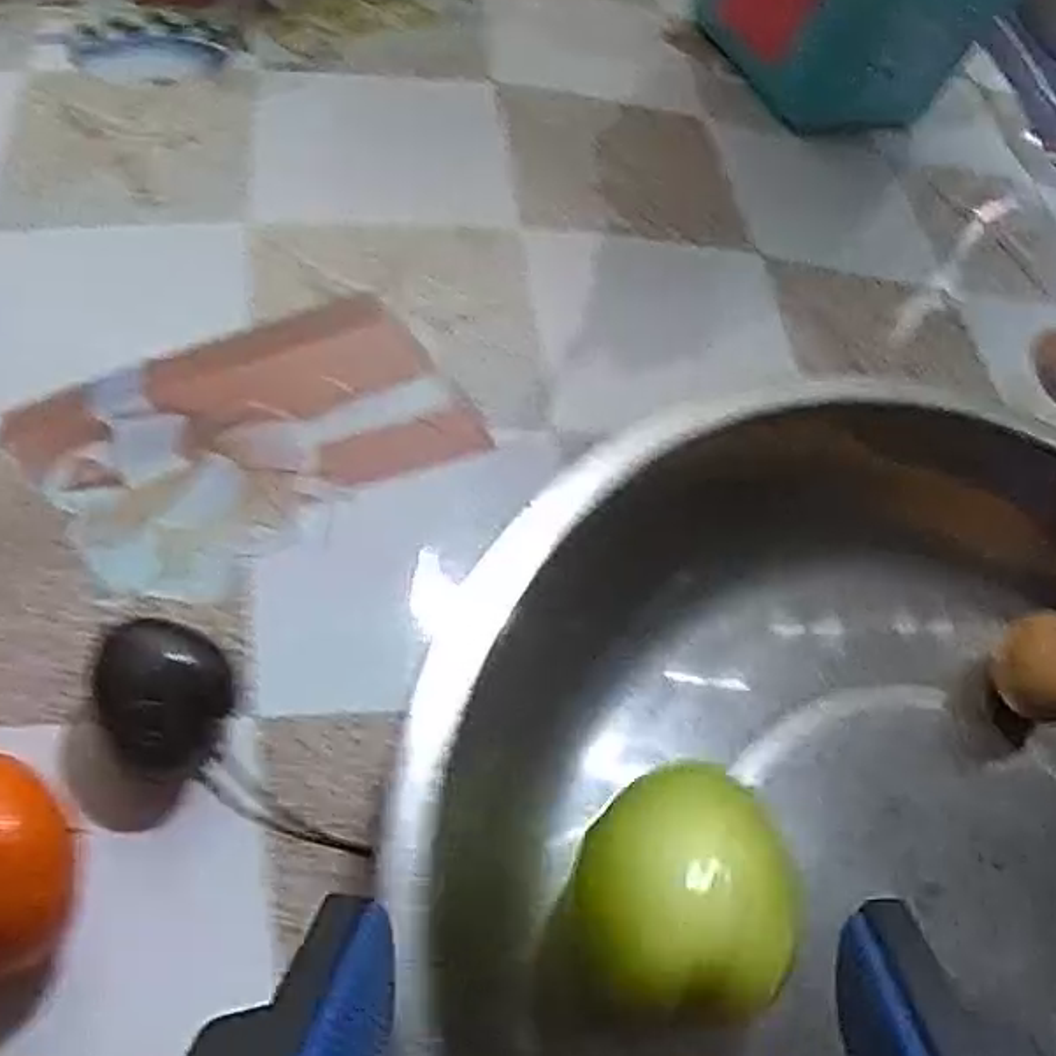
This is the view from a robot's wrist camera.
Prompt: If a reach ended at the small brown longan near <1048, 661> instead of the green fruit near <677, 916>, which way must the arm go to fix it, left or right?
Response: left

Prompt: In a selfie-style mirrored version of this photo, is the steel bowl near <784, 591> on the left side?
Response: yes

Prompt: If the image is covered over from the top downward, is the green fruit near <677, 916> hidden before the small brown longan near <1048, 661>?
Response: no

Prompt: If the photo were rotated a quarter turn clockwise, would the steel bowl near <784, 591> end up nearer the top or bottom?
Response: bottom

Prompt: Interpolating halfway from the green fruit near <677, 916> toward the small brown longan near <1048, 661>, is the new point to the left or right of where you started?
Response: right

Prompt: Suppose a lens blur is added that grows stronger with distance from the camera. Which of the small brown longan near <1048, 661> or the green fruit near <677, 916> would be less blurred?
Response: the green fruit

